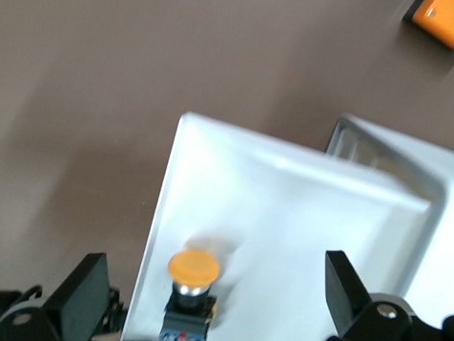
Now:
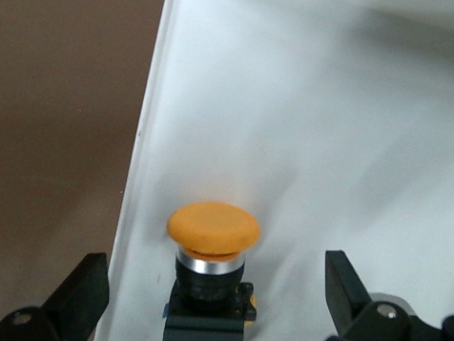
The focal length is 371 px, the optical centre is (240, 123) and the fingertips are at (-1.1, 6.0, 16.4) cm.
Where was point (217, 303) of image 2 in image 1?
[192, 308]
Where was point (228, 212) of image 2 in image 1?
[202, 260]
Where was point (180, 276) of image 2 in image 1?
[174, 292]
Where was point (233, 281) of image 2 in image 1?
[201, 298]
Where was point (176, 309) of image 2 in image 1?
[171, 308]
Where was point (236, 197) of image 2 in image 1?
[209, 249]
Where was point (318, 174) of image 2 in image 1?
[257, 241]
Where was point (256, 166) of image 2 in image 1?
[221, 233]
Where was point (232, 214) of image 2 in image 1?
[204, 261]
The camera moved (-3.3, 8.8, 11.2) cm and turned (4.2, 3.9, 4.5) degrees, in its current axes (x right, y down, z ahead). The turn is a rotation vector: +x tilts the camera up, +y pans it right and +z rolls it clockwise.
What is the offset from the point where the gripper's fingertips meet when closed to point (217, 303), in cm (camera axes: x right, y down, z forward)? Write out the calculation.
Match in image 1: (192, 308)
Lens distortion: small
Corrected for the turn = (192, 308) rotated by (-4.2, -3.9, -4.5) degrees = (180, 350)
Disparity in y = 350 - 303 = 47 px
Pixels from centre = 350 - 123 = 227 px
Depth = (focal length * move down - pixels from centre * move ahead) / disparity = (371 * 8.8 - 227 * 11.2) / 47 = (3264.8 - 2542.4) / 47 = 722.4 / 47 = 15.4 cm
Right of the camera = (x - centre x) * depth / focal length = (217 - 240) * 15.4 / 371 = -1.0 cm
Down from the camera = (y - centre y) * depth / focal length = (303 - 123) * 15.4 / 371 = 7.5 cm
Offset = (right, down, depth) - fingertips = (-1.0, 7.5, 15.4) - (-1.1, 6.0, 16.4) = (0.1, 1.5, -1.0) cm
Between the fingers? maybe
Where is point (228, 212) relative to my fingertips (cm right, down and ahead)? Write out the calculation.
Match in image 1: (202, 260)
Lens distortion: small
Corrected for the turn = (202, 260) rotated by (-4.2, -3.9, -4.5) degrees = (187, 297)
Disparity in y = 297 - 212 = 85 px
Pixels from centre = 297 - 123 = 174 px
Depth = (focal length * move down - pixels from centre * move ahead) / disparity = (371 * 8.8 - 174 * 11.2) / 85 = (3264.8 - 1948.8) / 85 = 1316 / 85 = 15.5 cm
Right of the camera = (x - centre x) * depth / focal length = (228 - 240) * 15.5 / 371 = -0.5 cm
Down from the camera = (y - centre y) * depth / focal length = (212 - 123) * 15.5 / 371 = 3.7 cm
Offset = (right, down, depth) - fingertips = (-0.5, 3.7, 15.5) - (-1.1, 6.0, 16.4) = (0.6, -2.3, -0.9) cm
Between the fingers? no
